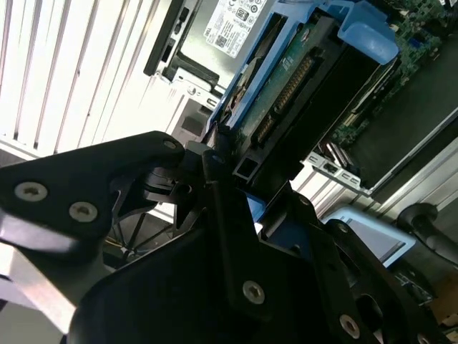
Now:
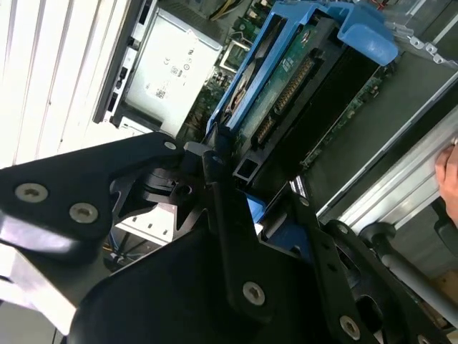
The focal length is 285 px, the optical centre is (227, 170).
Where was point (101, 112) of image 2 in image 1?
[154, 62]
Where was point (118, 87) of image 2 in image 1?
[176, 32]
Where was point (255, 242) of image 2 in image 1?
on the gripper
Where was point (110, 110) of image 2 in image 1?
[164, 60]
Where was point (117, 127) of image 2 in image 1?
[171, 81]
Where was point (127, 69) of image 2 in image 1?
[189, 11]
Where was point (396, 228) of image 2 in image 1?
[439, 209]
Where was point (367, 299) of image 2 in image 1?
on the gripper
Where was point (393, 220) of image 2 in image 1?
[435, 201]
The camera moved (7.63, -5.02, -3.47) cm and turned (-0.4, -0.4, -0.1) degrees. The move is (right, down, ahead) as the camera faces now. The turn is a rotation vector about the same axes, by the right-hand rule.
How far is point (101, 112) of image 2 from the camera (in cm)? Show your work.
Match in image 1: (154, 62)
Lens distortion: small
Corrected for the turn = (154, 62) rotated by (0.4, 0.4, 0.1) degrees = (156, 60)
Disparity in x = 156 - 101 = 55 px
Pixels from centre = 156 - 227 = -71 px
Depth = (focal length · move right - pixels from centre · move ahead) / disparity = (285 · 7.63 - (-71) · (-3.47)) / 55 = (2174.55 - 246.37) / 55 = 1928.18 / 55 = 35.1 cm
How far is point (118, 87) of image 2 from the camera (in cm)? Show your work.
Match in image 1: (176, 32)
Lens distortion: small
Corrected for the turn = (176, 32) rotated by (0.4, 0.4, 0.1) degrees = (178, 30)
Disparity in x = 178 - 118 = 60 px
Pixels from centre = 178 - 227 = -49 px
Depth = (focal length · move right - pixels from centre · move ahead) / disparity = (285 · 7.63 - (-49) · (-3.47)) / 60 = (2174.55 - 170.03) / 60 = 2004.52 / 60 = 33.4 cm
